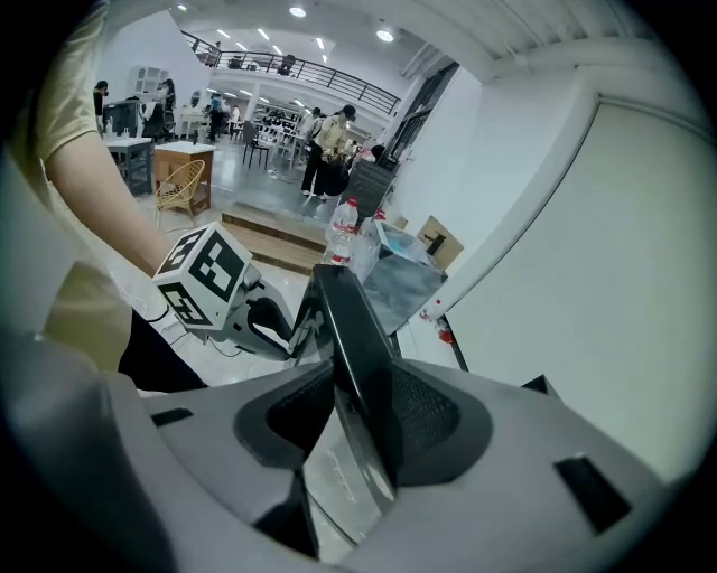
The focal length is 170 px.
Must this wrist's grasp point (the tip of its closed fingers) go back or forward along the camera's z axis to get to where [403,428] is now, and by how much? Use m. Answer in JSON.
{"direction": "back", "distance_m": 0.023}

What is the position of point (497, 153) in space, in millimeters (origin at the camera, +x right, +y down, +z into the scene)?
(993, -919, 856)

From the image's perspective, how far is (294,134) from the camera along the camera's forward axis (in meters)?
3.389

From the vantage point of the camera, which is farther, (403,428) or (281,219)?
(281,219)

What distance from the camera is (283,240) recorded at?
174.6cm

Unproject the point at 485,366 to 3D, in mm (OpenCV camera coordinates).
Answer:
(763, 531, 838)

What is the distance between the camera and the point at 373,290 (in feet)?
3.637

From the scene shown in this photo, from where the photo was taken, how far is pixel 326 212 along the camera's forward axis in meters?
2.443

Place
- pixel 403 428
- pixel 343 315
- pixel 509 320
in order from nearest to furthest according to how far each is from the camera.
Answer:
pixel 403 428, pixel 343 315, pixel 509 320

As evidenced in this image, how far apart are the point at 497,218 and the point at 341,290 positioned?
1.149m

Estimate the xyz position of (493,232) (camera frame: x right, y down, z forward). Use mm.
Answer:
(797, -289, 853)

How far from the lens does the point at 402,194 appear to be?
2.277 metres

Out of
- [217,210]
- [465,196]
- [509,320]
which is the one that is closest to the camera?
[509,320]

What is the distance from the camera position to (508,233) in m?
0.845

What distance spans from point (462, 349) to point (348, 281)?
1242 mm

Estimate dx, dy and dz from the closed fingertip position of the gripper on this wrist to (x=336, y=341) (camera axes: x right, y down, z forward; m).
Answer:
(-0.010, -0.010, 0.006)

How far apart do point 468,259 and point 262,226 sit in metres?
1.929

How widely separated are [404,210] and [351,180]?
78.4 cm

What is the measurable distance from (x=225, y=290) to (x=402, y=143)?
17.323ft

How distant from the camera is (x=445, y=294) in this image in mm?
1163

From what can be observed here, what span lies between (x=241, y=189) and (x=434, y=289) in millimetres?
2828

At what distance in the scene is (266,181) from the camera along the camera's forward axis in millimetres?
2450

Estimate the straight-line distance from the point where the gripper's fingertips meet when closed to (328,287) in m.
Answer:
0.061

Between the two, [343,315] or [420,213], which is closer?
[343,315]

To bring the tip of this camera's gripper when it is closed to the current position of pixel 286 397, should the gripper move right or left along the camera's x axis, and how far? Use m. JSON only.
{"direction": "left", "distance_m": 0.026}

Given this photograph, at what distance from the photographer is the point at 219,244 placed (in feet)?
0.442
